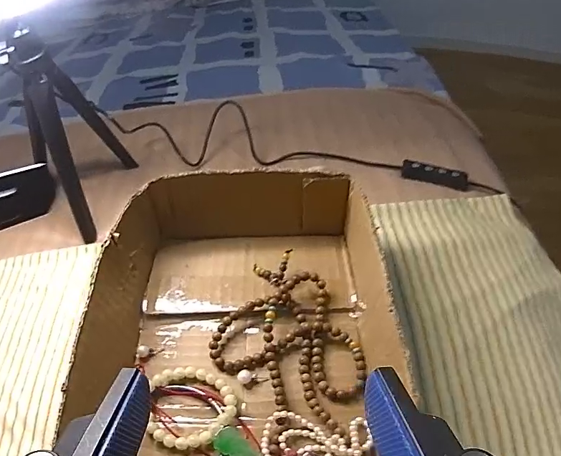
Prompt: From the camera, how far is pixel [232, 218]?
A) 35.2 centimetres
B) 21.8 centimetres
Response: A

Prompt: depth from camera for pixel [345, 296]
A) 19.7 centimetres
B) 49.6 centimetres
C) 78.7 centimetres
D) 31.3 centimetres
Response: D

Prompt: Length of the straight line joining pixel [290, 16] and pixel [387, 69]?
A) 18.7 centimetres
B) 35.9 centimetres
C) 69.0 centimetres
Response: B

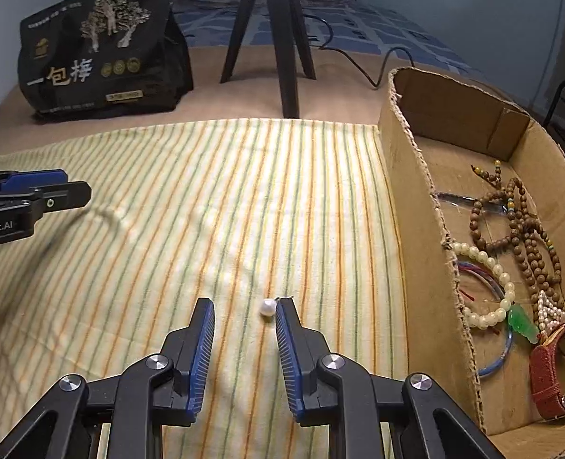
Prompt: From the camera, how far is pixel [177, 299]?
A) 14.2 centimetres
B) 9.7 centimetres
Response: A

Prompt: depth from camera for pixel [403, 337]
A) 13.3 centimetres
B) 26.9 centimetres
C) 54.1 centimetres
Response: A

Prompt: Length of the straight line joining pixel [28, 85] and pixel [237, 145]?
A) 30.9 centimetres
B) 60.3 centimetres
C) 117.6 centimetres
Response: A

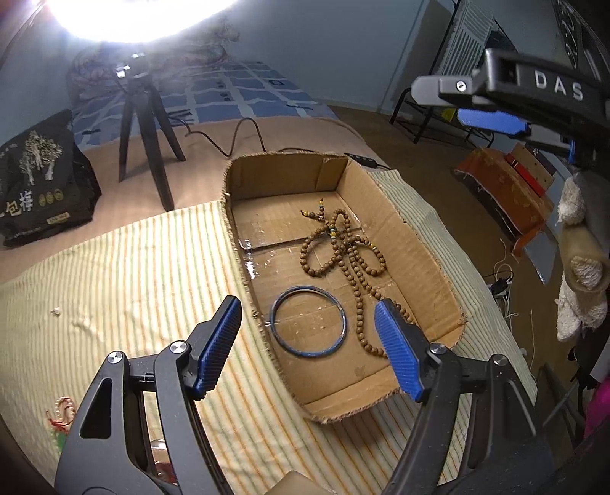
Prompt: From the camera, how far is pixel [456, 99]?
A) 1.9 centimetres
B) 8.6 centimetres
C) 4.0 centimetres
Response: B

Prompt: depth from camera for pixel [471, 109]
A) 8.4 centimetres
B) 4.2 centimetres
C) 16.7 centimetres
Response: A

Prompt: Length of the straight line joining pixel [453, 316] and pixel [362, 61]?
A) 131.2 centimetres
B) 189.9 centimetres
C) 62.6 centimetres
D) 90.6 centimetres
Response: B

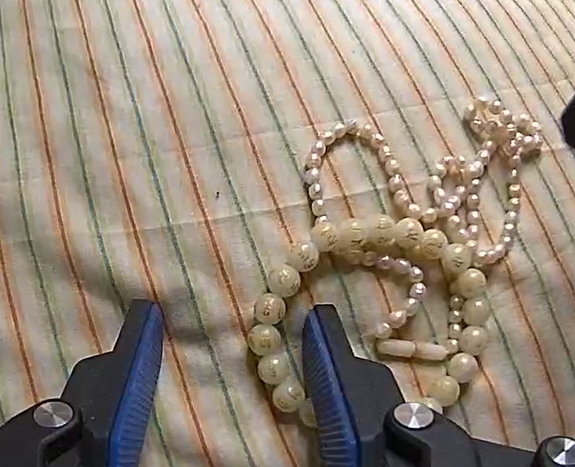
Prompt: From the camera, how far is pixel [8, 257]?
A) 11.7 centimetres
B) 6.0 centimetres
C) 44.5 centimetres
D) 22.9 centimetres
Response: A

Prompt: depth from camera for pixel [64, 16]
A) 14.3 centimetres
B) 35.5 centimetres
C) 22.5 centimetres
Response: A

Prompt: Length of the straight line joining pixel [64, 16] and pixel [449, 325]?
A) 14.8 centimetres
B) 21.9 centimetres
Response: A

